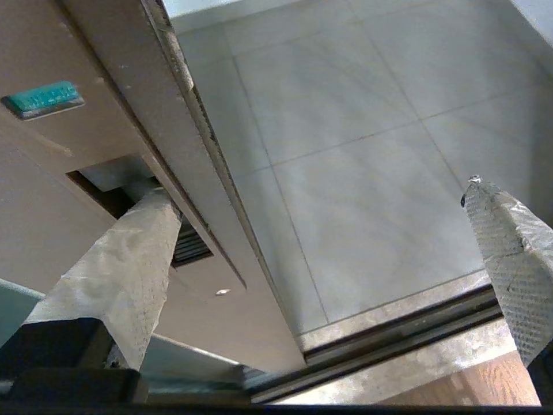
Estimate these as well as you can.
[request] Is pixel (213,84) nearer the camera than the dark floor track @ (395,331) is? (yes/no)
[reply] no
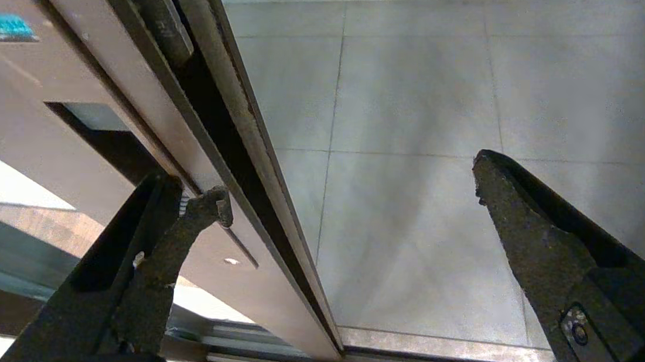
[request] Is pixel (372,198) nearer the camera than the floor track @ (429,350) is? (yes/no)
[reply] no
